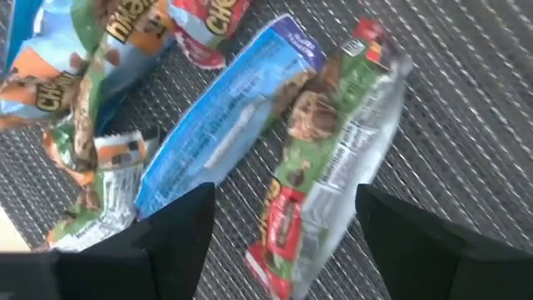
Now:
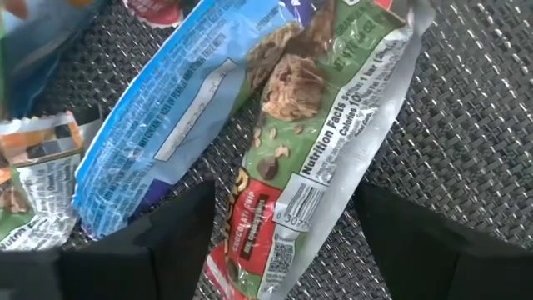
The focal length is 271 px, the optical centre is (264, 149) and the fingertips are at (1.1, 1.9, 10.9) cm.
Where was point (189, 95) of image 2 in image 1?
[232, 120]
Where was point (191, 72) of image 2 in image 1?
[234, 104]
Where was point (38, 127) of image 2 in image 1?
[120, 142]
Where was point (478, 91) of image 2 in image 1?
[452, 116]
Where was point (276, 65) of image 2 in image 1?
[297, 99]
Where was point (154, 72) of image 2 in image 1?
[207, 103]
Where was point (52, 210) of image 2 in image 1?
[120, 206]
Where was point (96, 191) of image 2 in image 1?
[157, 191]
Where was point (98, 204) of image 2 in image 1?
[158, 202]
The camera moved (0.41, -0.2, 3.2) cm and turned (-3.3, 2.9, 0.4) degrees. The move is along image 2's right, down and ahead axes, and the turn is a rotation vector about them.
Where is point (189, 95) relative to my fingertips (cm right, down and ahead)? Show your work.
Same point in image 1: (232, 120)
Lens distortion: small
Corrected for the turn = (232, 120) rotated by (3.3, -2.9, -0.4) degrees = (217, 104)
Shift in x = 217 − 189 = 28 px
Pixels from centre = 217 − 264 = -47 px
Depth = (focal length × move right − pixels from centre × move ahead) ÷ shift = (271 × 0.41 − (-47) × 3.2) ÷ 28 = (111.11 − (-150.4)) ÷ 28 = 261.51 ÷ 28 = 9.3 cm
Right of the camera = (x − centre x) × depth ÷ focal length = (189 − 264) × 9.3 ÷ 271 = -2.6 cm
Down from the camera = (y − centre y) × depth ÷ focal length = (95 − 149) × 9.3 ÷ 271 = -1.9 cm
From the fingertips = (right, down, depth) − fingertips = (-2.6, -1.9, 9.3) − (1.1, 1.9, 10.9) = (-3.7, -3.8, -1.6) cm
Between the fingers? no
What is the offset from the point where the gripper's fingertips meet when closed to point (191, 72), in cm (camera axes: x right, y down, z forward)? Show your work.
Same point in image 1: (234, 104)
Lens distortion: small
Corrected for the turn = (234, 104) rotated by (3.3, -2.9, -0.4) degrees = (219, 88)
Shift in x = 219 − 191 = 28 px
Pixels from centre = 219 − 264 = -45 px
Depth = (focal length × move right − pixels from centre × move ahead) ÷ shift = (271 × 0.41 − (-45) × 3.2) ÷ 28 = (111.11 − (-144)) ÷ 28 = 255.11 ÷ 28 = 9.1 cm
Right of the camera = (x − centre x) × depth ÷ focal length = (191 − 264) × 9.1 ÷ 271 = -2.5 cm
Down from the camera = (y − centre y) × depth ÷ focal length = (72 − 149) × 9.1 ÷ 271 = -2.6 cm
From the fingertips = (right, down, depth) − fingertips = (-2.5, -2.6, 9.1) − (1.1, 1.9, 10.9) = (-3.6, -4.5, -1.8) cm
Between the fingers? no
